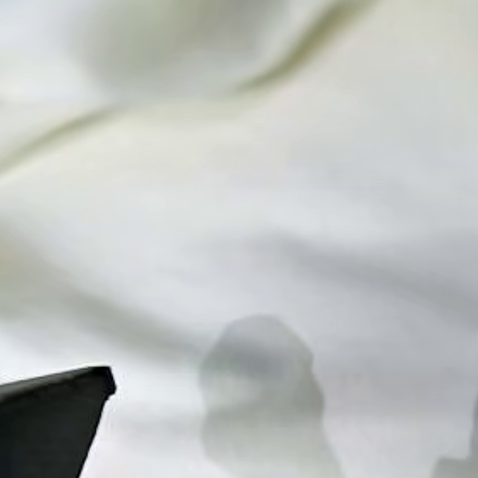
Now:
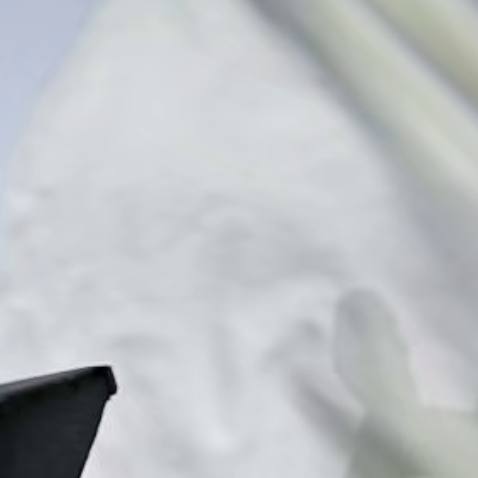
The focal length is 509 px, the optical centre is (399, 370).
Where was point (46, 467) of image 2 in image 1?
on the gripper
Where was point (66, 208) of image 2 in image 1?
out of view
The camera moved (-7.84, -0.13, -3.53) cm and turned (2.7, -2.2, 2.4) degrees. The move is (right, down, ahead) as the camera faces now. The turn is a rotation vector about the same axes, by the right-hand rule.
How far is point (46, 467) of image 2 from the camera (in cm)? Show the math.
In image 1: it moves with the camera, so can't triangulate
Estimated depth ≈ 8.1 cm
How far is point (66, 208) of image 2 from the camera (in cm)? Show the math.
In image 1: out of view, so can't triangulate
Estimated depth ≈ 24.9 cm
